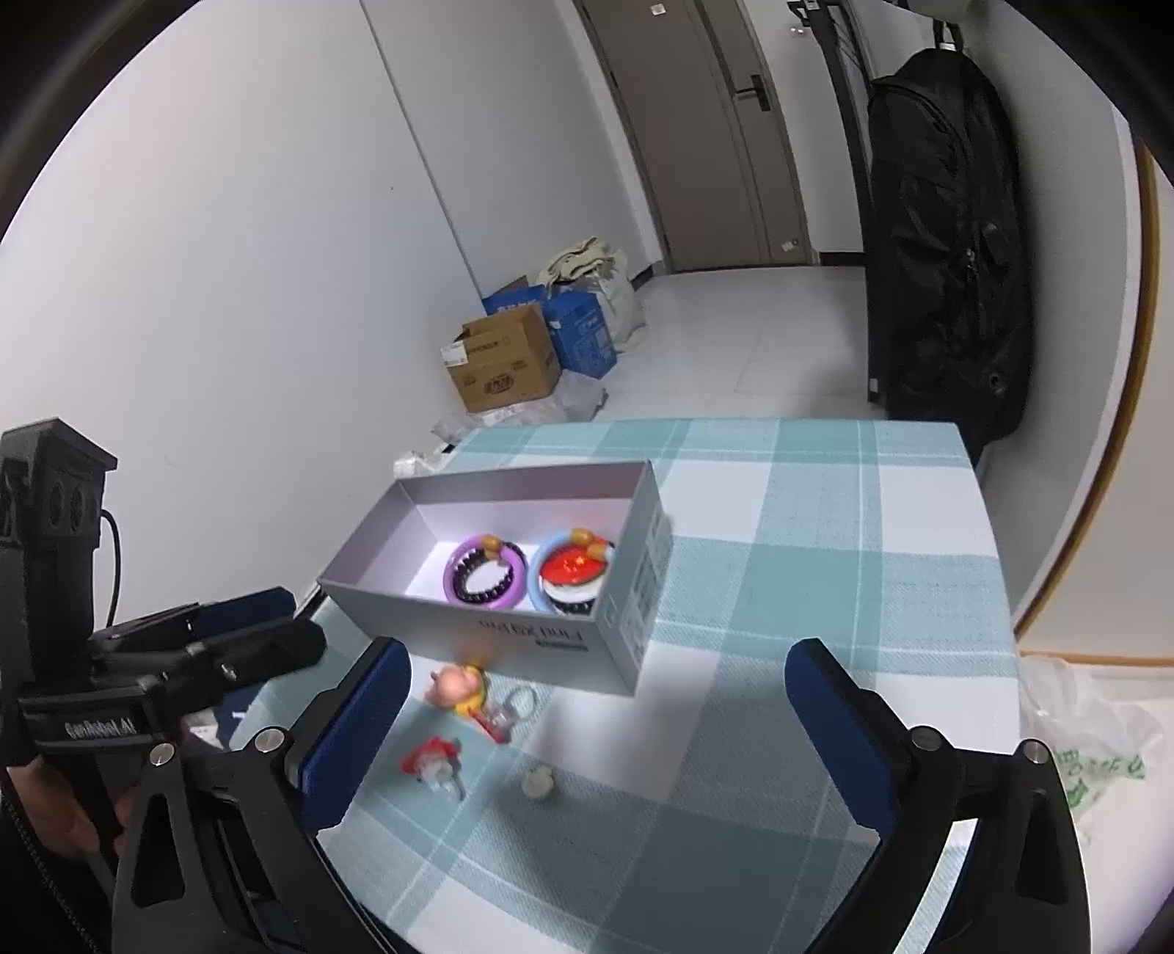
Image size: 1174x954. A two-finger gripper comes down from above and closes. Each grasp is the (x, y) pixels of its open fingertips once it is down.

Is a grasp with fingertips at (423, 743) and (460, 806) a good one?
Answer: Yes

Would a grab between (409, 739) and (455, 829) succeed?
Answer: Yes

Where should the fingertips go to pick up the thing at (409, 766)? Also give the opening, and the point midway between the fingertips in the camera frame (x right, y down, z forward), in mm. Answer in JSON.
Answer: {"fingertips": [[440, 724], [449, 818]], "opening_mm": 53, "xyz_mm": [-74, 124, 182]}

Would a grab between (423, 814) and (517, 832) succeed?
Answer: No

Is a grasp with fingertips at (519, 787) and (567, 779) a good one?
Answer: Yes

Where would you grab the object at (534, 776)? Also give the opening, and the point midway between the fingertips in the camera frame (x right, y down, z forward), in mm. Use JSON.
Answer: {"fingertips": [[510, 785], [579, 782]], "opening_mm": 32, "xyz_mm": [-24, 118, 168]}

